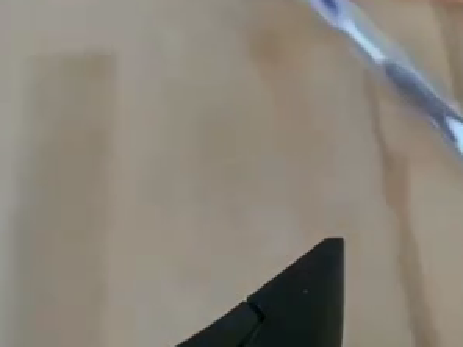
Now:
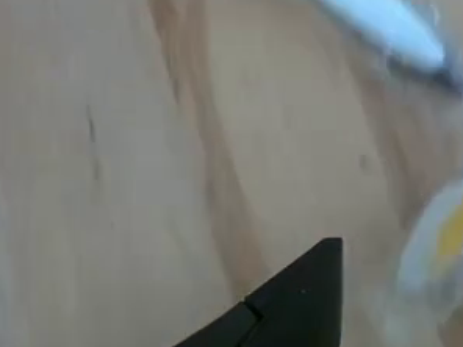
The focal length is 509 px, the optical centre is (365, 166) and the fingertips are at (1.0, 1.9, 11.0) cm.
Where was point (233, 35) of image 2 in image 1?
[425, 182]
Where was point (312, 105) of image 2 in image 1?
out of view
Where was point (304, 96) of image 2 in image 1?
[461, 219]
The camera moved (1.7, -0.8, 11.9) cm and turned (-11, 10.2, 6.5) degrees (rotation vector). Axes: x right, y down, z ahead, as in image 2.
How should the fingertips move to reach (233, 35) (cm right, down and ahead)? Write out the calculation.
Same point in image 1: (425, 182)
Lens distortion: small
Corrected for the turn = (425, 182) rotated by (11, -10.2, -6.5) degrees = (330, 82)
Shift in x = 330 - 233 = 97 px
Pixels from centre = 330 - 365 = -35 px
Depth = (focal length * move right - pixels from centre * move ahead) / shift = (509 * 1.7 - (-35) * 11.9) / 97 = (865.3 - (-416.5)) / 97 = 1281.8 / 97 = 13.2 cm
Right of the camera = (x - centre x) * depth / focal length = (233 - 365) * 13.2 / 509 = -3.4 cm
Down from the camera = (y - centre y) * depth / focal length = (35 - 166) * 13.2 / 509 = -3.4 cm
Offset = (right, down, depth) - fingertips = (-3.4, -3.4, 13.2) - (1.0, 1.9, 11.0) = (-4.4, -5.3, 2.2) cm
Would closing now pinch that exact spot? no
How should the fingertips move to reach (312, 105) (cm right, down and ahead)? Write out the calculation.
Same point in image 1: out of view, so can't triangulate
Depth by eye ≈ 13.5 cm
Right of the camera = (x - centre x) * depth / focal length = (312 - 365) * 13.5 / 509 = -1.4 cm
Down from the camera = (y - centre y) * depth / focal length = (105 - 166) * 13.5 / 509 = -1.6 cm
Offset = (right, down, depth) - fingertips = (-1.4, -1.6, 13.5) - (1.0, 1.9, 11.0) = (-2.4, -3.5, 2.5) cm
Would closing now pinch that exact spot? no
